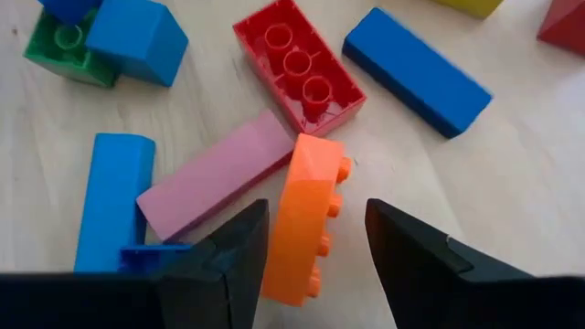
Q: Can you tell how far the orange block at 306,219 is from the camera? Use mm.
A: 113 mm
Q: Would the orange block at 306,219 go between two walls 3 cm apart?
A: Yes
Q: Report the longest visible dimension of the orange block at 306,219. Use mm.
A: 64 mm
